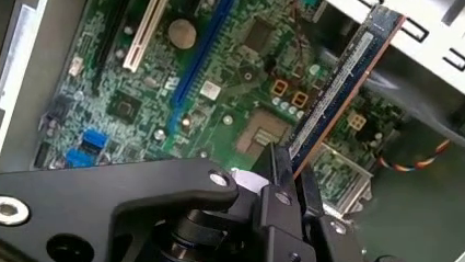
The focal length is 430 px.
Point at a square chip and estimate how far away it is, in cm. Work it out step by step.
Position in the image: (124, 106)
Endpoints: (111, 100), (137, 114)
Size in pixels = √((137 − 111)² + (114 − 100)²) = 30 px
Actual size ≈ 2.2 cm
Depth = focal length × actual size ÷ size in pixels = 430 × 2.2 ÷ 30 = 31.5 cm
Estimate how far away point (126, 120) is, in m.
0.34
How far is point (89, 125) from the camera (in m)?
0.34
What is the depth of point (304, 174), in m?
0.14
